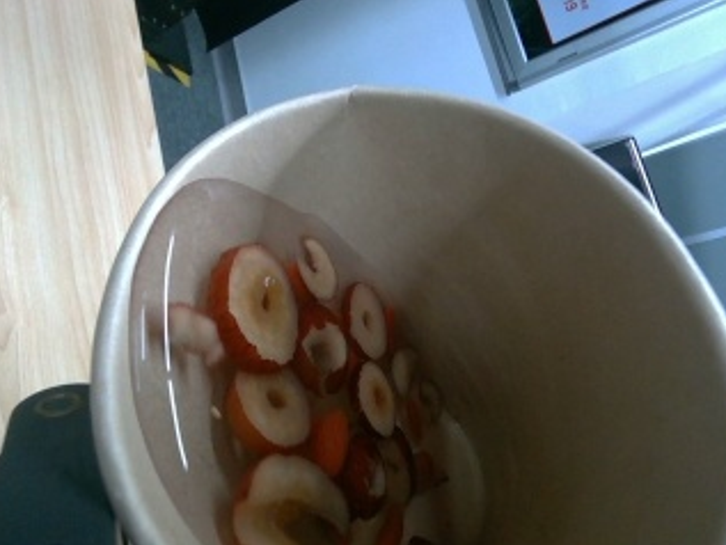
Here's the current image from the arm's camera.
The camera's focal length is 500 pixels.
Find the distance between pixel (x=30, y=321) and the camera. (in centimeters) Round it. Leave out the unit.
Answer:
35
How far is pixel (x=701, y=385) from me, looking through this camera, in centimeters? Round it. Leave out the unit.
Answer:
7
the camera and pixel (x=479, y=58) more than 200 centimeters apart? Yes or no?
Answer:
no
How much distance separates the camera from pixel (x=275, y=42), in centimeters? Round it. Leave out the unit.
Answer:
168
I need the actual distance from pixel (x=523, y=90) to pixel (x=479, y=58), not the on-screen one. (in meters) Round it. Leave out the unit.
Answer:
0.15
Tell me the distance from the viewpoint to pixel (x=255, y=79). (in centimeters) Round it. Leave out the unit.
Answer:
172
